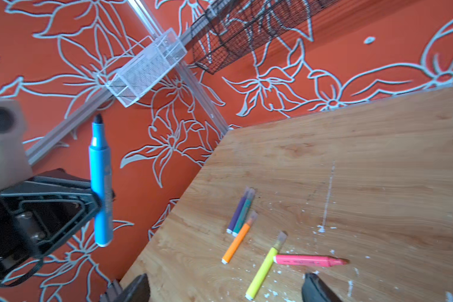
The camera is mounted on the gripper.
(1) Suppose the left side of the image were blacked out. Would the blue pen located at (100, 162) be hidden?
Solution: yes
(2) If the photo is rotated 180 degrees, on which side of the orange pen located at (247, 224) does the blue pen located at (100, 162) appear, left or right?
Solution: right
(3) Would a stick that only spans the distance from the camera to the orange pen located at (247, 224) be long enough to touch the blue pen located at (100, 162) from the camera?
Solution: yes
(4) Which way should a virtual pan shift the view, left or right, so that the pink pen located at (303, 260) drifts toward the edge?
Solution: left
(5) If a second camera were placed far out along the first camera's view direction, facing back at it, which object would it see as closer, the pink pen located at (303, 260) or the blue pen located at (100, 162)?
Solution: the pink pen
